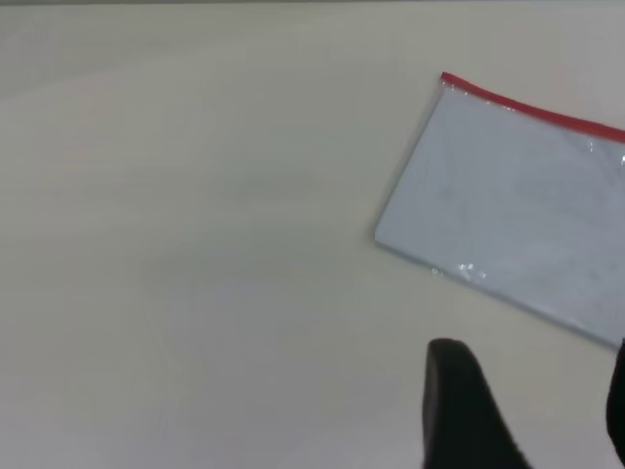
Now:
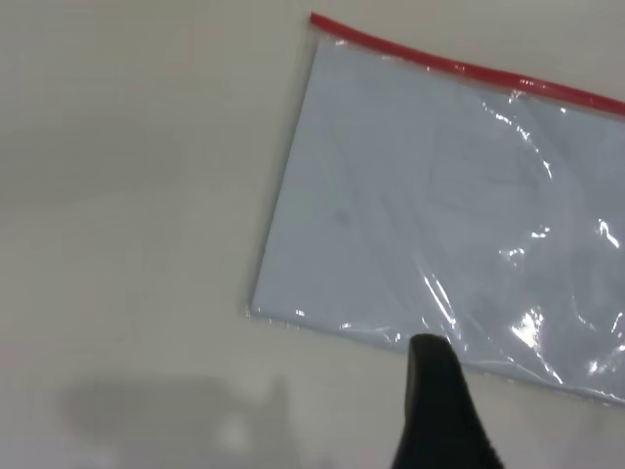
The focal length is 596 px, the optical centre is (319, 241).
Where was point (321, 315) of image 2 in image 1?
[421, 256]
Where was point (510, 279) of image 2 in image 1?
[571, 260]
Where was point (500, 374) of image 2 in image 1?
[555, 323]
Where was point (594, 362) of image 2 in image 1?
out of view
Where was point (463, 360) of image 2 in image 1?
[526, 306]
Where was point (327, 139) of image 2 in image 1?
[442, 148]
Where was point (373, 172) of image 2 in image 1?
[473, 173]
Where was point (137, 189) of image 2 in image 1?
[311, 160]
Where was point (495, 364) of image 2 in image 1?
[552, 315]
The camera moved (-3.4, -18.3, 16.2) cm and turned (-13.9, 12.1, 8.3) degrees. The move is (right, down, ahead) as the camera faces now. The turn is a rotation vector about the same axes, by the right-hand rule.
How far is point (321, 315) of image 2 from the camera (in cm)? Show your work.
Same point in image 1: (421, 256)
Lens distortion: small
Without the rotation = (421, 256) rotated by (13.9, -12.1, -8.3) degrees = (285, 104)
Parallax in y = 104 − 315 = -211 px
Pixels from centre = 104 − 241 = -137 px
Depth = (focal length × move down − pixels from centre × move ahead) ÷ parallax = (596 × (-18.3) − (-137) × 16.2) ÷ (-211) = (-10906.8 − (-2219.4)) ÷ (-211) = -8687.4 ÷ (-211) = 41.2 cm
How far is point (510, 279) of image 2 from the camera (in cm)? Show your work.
Same point in image 1: (571, 260)
Lens distortion: small
Without the rotation = (571, 260) rotated by (13.9, -12.1, -8.3) degrees = (427, 90)
Parallax in y = 90 − 279 = -189 px
Pixels from centre = 90 − 241 = -151 px
Depth = (focal length × move down − pixels from centre × move ahead) ÷ parallax = (596 × (-18.3) − (-151) × 16.2) ÷ (-189) = (-10906.8 − (-2446.2)) ÷ (-189) = -8460.6 ÷ (-189) = 44.8 cm
